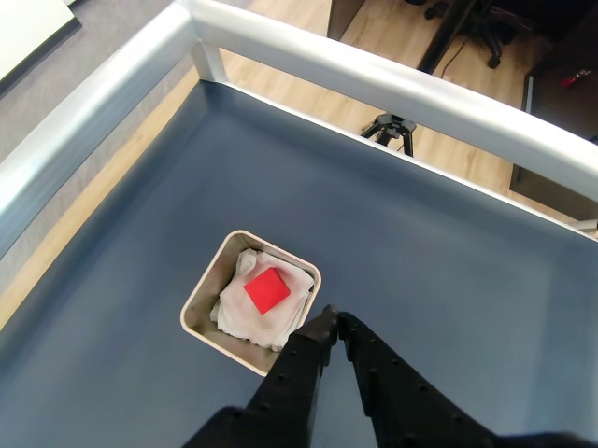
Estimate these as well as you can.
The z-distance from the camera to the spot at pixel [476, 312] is 30.1 centimetres.
